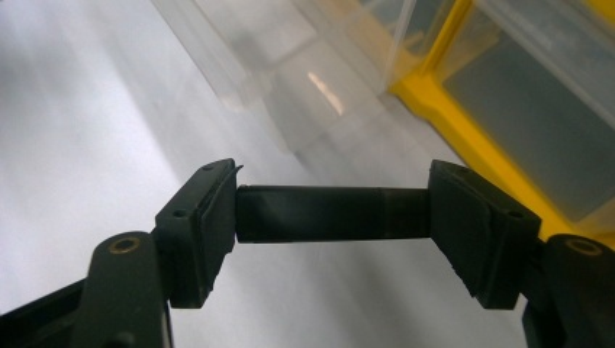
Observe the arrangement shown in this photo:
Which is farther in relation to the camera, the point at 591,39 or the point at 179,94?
the point at 179,94

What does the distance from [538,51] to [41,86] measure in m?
0.289

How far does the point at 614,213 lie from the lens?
133mm

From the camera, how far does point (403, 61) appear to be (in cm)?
16.1

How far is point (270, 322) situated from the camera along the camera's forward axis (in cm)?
17.0

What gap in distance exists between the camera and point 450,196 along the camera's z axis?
0.283 ft

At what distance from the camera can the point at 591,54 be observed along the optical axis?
0.321ft

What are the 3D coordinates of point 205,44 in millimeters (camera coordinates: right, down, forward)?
(-34, -43, 105)

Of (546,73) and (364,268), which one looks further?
(364,268)

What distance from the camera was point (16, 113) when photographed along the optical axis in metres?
0.213

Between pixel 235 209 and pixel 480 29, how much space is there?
13.3 centimetres

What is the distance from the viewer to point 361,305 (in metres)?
0.171

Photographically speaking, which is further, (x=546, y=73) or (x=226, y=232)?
(x=546, y=73)

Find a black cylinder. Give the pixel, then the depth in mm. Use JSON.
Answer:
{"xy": [329, 213], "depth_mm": 91}

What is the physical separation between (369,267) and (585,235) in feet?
0.346

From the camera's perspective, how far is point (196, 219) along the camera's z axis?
0.225 ft

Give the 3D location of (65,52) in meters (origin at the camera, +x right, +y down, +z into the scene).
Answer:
(-0.175, -0.088, 0.227)

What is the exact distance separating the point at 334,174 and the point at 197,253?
0.132 meters
